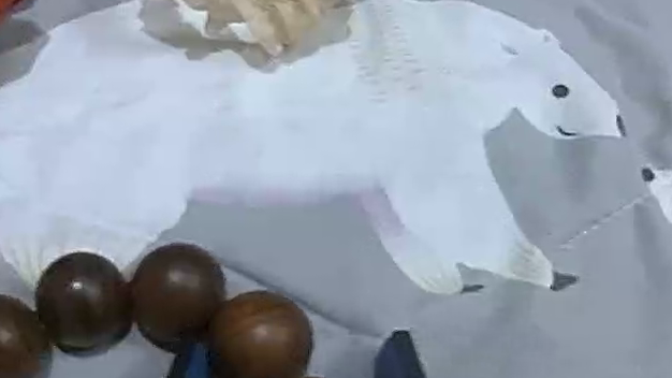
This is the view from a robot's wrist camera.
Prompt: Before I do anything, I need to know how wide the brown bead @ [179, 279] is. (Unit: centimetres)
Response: ~1.7 cm.

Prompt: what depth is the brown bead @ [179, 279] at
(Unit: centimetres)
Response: ~12.3 cm.

